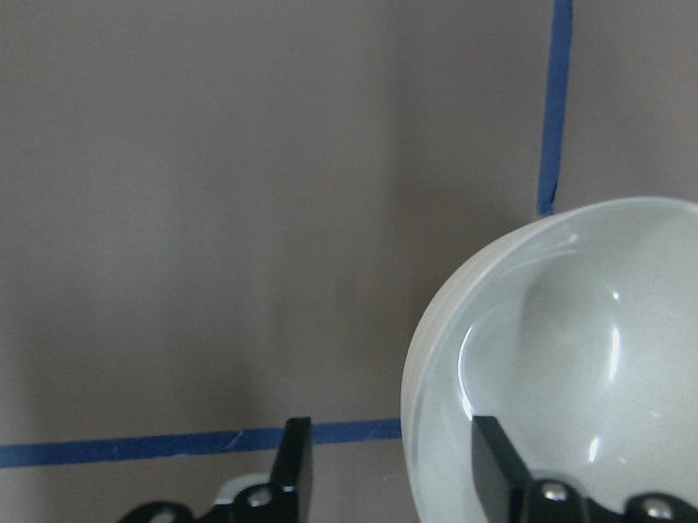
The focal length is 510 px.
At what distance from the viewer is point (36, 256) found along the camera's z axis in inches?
7.54

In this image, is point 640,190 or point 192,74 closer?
point 192,74

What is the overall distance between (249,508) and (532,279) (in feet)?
0.557

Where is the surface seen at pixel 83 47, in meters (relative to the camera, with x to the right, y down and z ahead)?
(-0.098, -0.079, 0.184)

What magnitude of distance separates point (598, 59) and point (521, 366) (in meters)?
0.143

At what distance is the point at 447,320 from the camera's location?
15.5 cm

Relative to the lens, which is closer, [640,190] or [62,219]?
[62,219]

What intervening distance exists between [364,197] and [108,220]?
0.332ft

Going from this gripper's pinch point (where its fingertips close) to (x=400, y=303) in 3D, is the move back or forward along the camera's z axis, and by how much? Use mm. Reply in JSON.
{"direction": "forward", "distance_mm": 62}

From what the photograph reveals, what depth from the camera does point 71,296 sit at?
19.6 centimetres

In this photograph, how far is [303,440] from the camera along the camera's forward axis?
14.5 centimetres

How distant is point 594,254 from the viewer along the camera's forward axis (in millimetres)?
221

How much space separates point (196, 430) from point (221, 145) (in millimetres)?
119

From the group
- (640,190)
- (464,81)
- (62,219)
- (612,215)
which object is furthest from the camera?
(640,190)

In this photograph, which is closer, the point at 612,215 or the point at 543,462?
the point at 612,215

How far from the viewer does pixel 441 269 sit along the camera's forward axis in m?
0.224

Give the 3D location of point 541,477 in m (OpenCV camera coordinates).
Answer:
(0.044, 0.050, 0.118)

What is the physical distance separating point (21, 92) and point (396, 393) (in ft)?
0.626

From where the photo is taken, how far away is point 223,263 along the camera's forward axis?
0.205 m

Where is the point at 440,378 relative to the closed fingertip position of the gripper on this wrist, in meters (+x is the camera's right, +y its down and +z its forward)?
(0.026, -0.007, 0.059)

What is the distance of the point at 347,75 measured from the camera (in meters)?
0.203

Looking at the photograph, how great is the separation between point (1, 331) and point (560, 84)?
0.250m

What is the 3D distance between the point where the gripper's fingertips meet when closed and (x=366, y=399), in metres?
0.067

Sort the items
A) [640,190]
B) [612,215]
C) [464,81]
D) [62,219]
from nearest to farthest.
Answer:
1. [612,215]
2. [62,219]
3. [464,81]
4. [640,190]

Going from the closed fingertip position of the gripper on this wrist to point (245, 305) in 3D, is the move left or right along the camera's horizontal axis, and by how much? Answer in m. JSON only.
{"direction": "left", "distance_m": 0.056}

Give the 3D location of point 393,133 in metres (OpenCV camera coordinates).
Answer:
(0.017, -0.054, 0.210)

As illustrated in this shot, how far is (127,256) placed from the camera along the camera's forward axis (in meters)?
0.198
